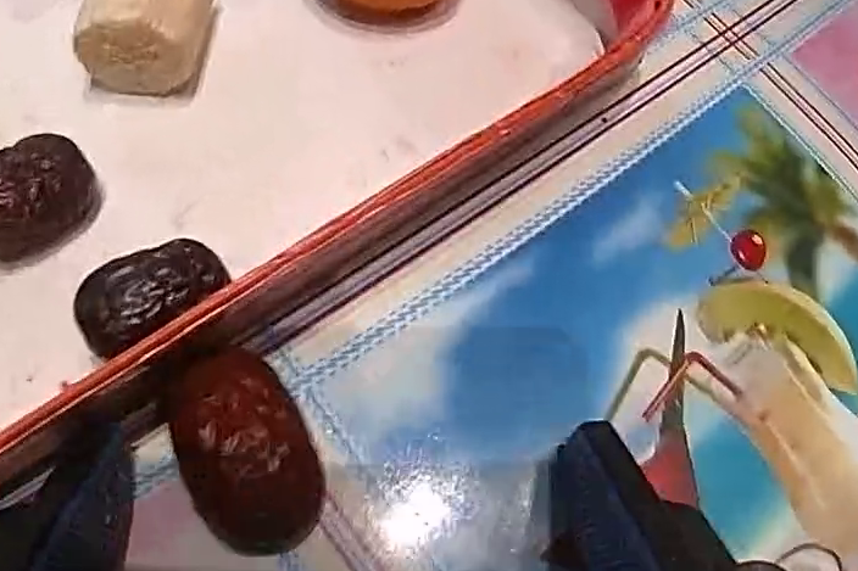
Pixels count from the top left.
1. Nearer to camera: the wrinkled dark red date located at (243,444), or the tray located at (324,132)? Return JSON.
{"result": "wrinkled dark red date"}
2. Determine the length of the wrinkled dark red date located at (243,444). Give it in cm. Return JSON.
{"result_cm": 3.2}
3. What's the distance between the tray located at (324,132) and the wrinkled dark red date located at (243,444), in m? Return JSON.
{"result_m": 0.068}
